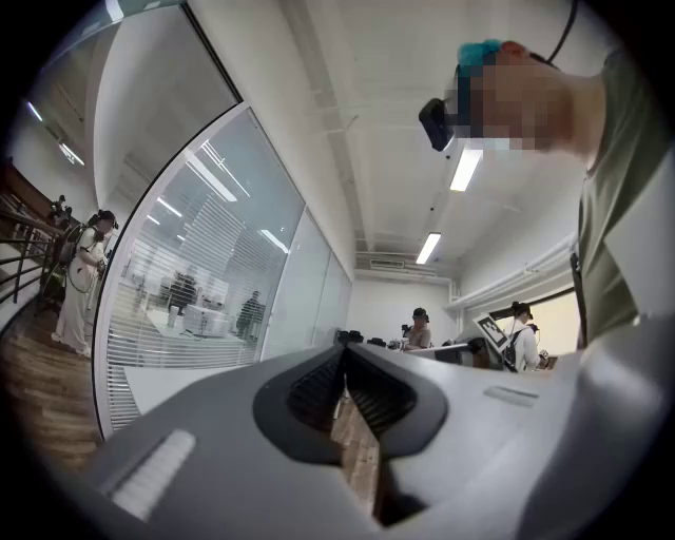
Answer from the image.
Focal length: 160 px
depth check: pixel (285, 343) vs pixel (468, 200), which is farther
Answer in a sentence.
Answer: Pixel (468, 200) is deeper.
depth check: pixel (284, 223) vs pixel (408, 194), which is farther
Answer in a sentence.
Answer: Pixel (408, 194) is deeper.
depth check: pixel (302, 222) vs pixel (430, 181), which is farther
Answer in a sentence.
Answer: Pixel (430, 181) is deeper.
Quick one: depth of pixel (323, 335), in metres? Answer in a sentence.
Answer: I'd estimate 2.62 m.
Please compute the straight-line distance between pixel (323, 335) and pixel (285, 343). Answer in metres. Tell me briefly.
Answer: Roughly 1.21 m.
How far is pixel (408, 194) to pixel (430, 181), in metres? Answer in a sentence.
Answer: They're about 0.46 m apart.
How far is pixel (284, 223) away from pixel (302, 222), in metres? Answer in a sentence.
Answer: It comes to 0.32 m.
